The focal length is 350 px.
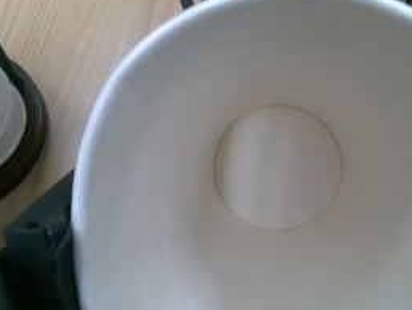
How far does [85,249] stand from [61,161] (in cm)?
16.8

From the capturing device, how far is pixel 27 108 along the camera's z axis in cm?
21.8

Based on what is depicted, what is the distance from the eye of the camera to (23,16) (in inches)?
10.00

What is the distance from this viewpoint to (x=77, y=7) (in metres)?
0.260

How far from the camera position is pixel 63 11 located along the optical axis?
257mm

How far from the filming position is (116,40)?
0.252 metres

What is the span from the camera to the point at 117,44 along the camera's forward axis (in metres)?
0.251

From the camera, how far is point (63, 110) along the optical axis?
231 millimetres

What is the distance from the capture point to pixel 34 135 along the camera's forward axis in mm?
213

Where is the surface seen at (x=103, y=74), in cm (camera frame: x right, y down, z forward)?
(-6.8, -5.4, 24.2)

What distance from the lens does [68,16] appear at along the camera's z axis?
0.841 ft

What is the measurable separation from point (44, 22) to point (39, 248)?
23.7 centimetres

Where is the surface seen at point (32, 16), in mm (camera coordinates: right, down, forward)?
(-120, -96, 254)

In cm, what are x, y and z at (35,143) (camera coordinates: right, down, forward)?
(-10.0, -0.6, 21.3)
